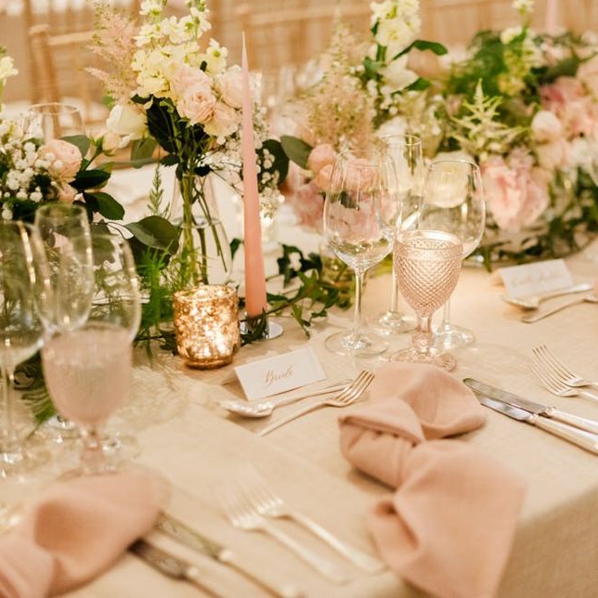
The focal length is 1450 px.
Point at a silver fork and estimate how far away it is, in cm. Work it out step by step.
Location: (283, 511)
Opposite edges: (240, 479), (382, 570)
Span in the image = sqrt((382 - 240)^2 + (570 - 479)^2) = 169 px
True span: about 14.6 cm
Distance from the camera = focal length * true span / span in the image = 1450 * 14.6 / 169 = 125.3 cm
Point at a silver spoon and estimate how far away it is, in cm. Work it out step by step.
Location: (273, 405)
Opposite edges: (221, 407), (345, 386)
Span in the image = sqrt((345 - 221)^2 + (407 - 386)^2) = 126 px
True span: about 12.5 cm
Distance from the camera = focal length * true span / span in the image = 1450 * 12.5 / 126 = 143.8 cm
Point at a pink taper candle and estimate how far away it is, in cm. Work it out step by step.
Location: (251, 203)
Opposite edges: (242, 36), (256, 315)
Span in the image = sqrt((256 - 242)^2 + (315 - 36)^2) = 279 px
True span: about 31.3 cm
Distance from the camera = focal length * true span / span in the image = 1450 * 31.3 / 279 = 162.7 cm
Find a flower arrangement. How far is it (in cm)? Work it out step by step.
Location: (183, 107)
Opposite edges: (141, 6), (205, 279)
Span in the image = sqrt((205 - 141)^2 + (279 - 6)^2) = 280 px
True span: about 30.8 cm
Distance from the camera = focal length * true span / span in the image = 1450 * 30.8 / 280 = 159.5 cm
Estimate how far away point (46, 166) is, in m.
1.486
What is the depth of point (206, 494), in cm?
129.4
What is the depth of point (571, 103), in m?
1.989
